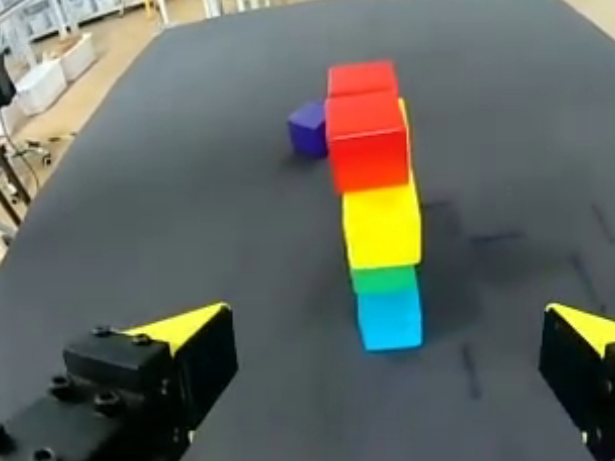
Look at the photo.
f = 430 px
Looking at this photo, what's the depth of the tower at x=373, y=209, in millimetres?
167 millimetres or so.

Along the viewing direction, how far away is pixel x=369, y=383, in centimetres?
Estimated at 20.9 centimetres.

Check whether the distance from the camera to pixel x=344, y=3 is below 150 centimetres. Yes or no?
yes

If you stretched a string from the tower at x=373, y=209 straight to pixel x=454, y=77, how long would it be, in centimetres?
Just about 29.3 centimetres.

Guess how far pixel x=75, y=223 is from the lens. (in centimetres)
Looks like 34.5 centimetres.

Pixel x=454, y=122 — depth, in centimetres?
That's 34.2 centimetres.

